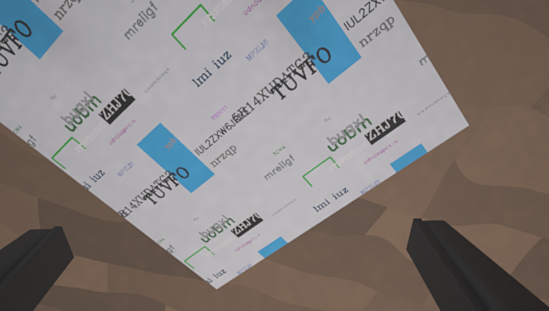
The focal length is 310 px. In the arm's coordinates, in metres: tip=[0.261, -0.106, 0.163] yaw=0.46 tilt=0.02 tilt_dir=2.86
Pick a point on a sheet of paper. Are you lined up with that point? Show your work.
Sheet of paper: at (221, 111)
Where the gripper would land: (256, 125)
Offset right in the picture: about -0.020 m
Offset up in the picture: about 0.008 m
Picture right, in the arm's axes = (cos(yaw), sin(yaw)) = (cos(0.46), sin(0.46)) = (0.896, 0.444)
Picture up, in the arm's axes = (-sin(yaw), cos(yaw)) = (-0.444, 0.896)
Move = offset right * picture right + offset up * picture up = -0.020 * (0.896, 0.444) + 0.008 * (-0.444, 0.896) = (-0.021, -0.002) m
Target = tip + move = (0.261, -0.106) + (-0.021, -0.002) = (0.240, -0.108) m
Distance to move = sqrt((-0.021)^2 + (-0.002)^2) = 0.021 m
Lined up (within 0.02 m)? 0.021 >= 0.02, so no
